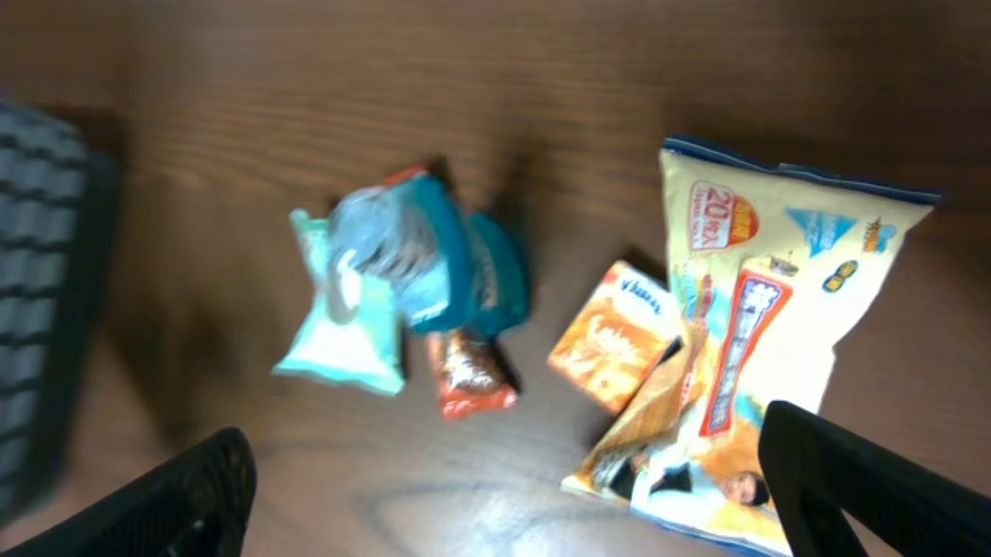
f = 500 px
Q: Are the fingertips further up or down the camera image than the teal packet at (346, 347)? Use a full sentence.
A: In the camera image, the fingertips appear further down.
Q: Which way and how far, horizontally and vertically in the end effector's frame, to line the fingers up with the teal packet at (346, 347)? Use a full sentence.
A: To center the teal packet at (346, 347) on the tool axis, the gripper moves 9.6 centimeters left and 10.6 centimeters down.
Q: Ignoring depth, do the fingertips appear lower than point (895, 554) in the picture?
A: No.
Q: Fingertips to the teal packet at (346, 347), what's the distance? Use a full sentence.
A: The teal packet at (346, 347) sits 25.1 centimeters from the gripper's fingertips.
